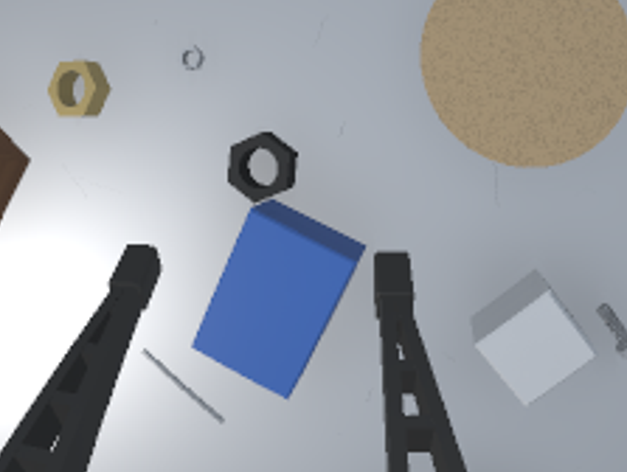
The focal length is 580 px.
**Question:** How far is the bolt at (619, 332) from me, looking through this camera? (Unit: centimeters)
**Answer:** Somewhere near 22 cm.

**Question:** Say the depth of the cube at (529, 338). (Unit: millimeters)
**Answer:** Its depth is about 202 mm.

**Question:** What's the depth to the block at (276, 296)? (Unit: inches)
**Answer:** Close to 9 in.

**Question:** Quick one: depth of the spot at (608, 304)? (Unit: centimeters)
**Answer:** Its depth is about 22 cm.

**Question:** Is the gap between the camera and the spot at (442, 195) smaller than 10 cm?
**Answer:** Nope

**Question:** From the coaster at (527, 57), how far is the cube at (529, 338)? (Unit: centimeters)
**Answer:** I get 11 cm.

